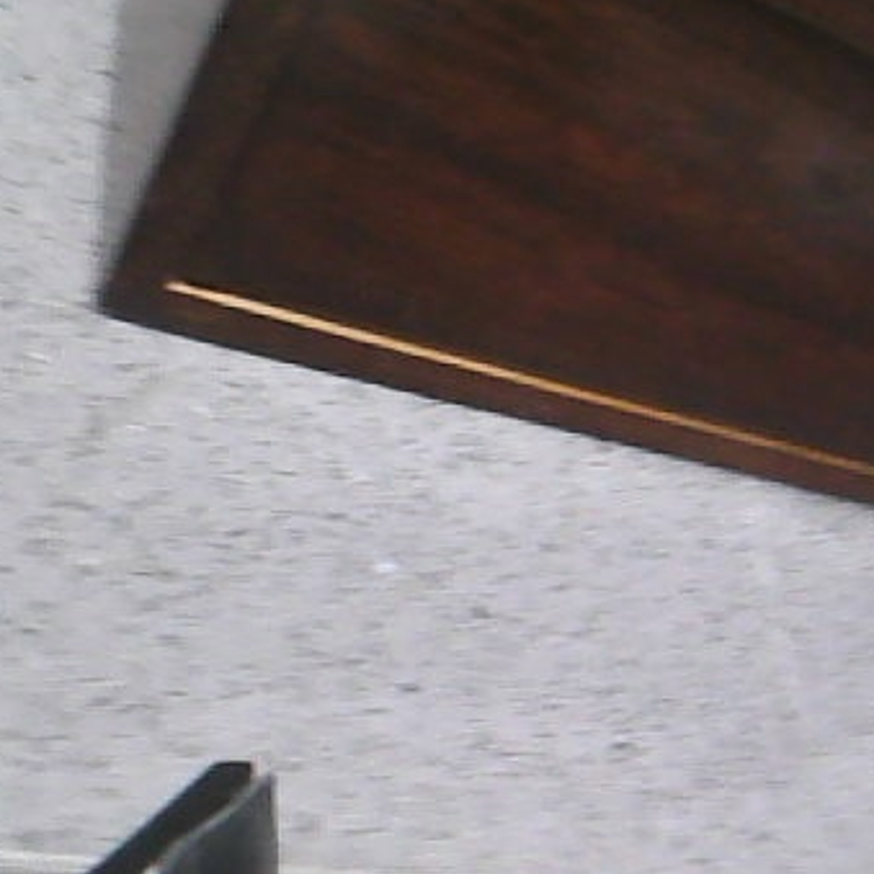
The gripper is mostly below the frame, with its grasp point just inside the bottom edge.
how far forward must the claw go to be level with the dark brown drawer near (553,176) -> 152 mm.
